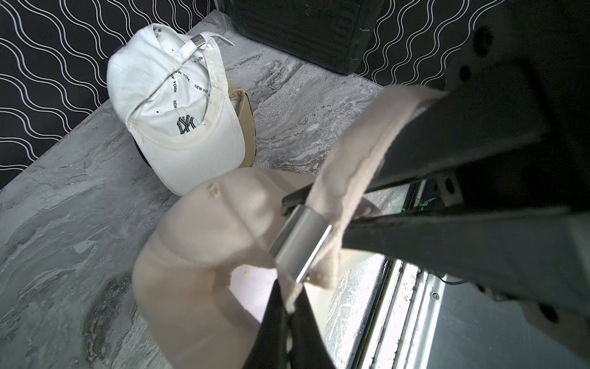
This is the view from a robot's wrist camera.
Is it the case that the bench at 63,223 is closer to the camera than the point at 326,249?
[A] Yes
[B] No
B
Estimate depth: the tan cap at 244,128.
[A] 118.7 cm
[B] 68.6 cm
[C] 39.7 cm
C
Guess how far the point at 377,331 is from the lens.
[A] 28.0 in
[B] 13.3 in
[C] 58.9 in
B
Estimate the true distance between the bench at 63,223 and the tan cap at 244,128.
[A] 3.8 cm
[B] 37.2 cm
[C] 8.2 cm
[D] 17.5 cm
B
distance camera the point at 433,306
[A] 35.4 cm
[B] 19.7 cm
A
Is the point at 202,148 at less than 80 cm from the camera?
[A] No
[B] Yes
B
